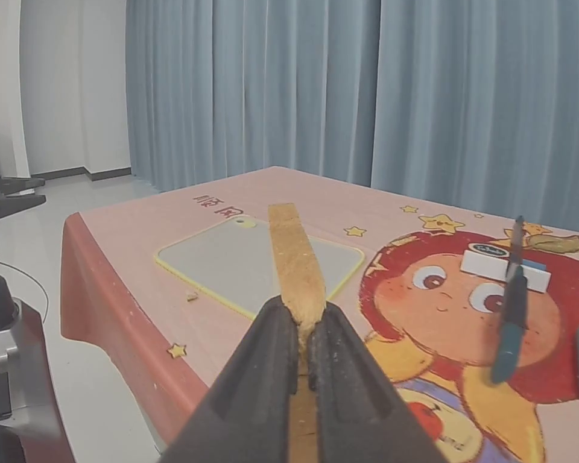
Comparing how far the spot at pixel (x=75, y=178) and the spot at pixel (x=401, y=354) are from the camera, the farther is the spot at pixel (x=75, y=178).
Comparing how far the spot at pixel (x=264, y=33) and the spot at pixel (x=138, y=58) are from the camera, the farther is the spot at pixel (x=138, y=58).
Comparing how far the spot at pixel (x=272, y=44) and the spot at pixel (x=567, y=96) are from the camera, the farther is the spot at pixel (x=272, y=44).
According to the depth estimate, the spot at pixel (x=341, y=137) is 131cm from the camera.
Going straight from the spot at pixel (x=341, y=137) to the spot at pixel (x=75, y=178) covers 333cm.
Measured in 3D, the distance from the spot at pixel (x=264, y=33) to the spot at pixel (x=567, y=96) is 142cm.
